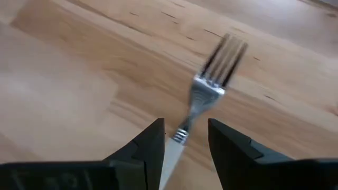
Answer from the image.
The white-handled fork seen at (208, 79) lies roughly 2 inches from the fingertips.
